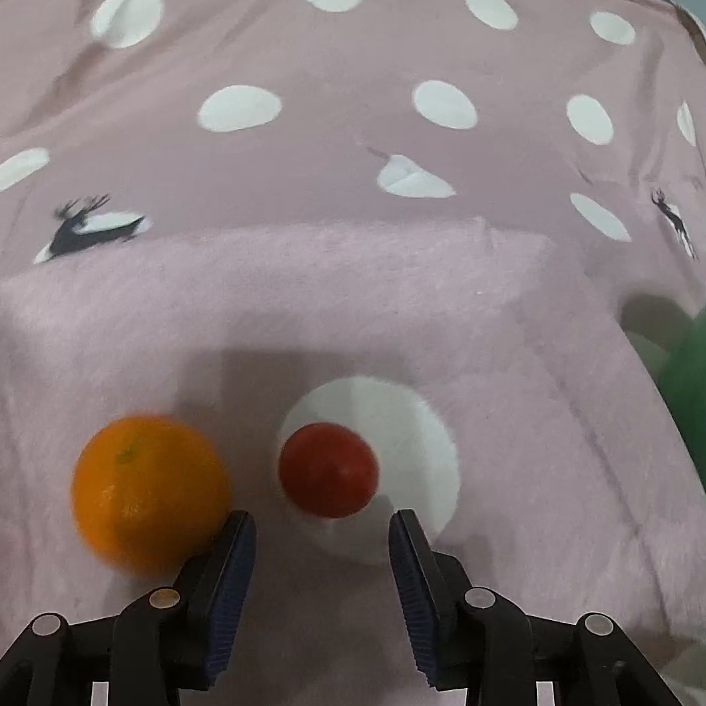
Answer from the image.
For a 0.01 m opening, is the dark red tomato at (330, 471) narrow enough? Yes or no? no
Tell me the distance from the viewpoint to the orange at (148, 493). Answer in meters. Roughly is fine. 0.09 m
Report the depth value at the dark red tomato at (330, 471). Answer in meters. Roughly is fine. 0.12 m
